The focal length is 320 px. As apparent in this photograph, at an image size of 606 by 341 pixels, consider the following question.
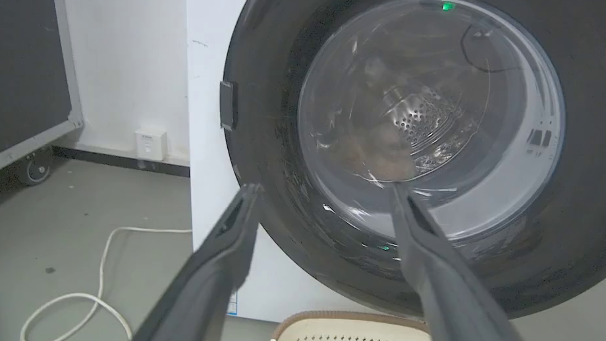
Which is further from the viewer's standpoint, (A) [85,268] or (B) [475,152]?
(A) [85,268]

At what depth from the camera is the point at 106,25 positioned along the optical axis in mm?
1005

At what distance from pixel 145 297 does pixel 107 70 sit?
2.454 ft

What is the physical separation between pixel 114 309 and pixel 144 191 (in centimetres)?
47.5

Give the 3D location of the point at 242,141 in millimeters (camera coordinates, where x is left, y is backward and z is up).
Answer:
(83, -453, 40)

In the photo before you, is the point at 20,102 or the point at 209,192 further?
the point at 20,102

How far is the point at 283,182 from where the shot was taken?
18.95 inches

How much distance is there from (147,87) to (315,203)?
2.761ft

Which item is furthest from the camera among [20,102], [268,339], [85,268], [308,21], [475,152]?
[20,102]

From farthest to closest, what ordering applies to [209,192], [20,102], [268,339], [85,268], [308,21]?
[20,102], [85,268], [268,339], [209,192], [308,21]

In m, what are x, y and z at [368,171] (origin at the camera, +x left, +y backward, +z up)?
(-0.106, -0.516, -0.001)

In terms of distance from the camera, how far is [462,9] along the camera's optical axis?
36.9 centimetres

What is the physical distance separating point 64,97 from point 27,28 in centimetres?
23.3

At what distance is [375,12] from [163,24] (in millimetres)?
811

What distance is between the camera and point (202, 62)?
442mm

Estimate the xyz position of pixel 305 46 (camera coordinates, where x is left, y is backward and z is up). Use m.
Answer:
(-0.004, -0.416, 0.159)

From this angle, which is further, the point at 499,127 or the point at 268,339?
the point at 268,339

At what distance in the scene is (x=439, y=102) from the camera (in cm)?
44.8

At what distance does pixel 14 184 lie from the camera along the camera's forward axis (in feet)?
3.488

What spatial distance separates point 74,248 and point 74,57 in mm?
618

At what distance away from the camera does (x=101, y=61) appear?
105.9 centimetres

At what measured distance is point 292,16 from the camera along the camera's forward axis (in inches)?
15.21

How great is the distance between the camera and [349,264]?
49.3 centimetres
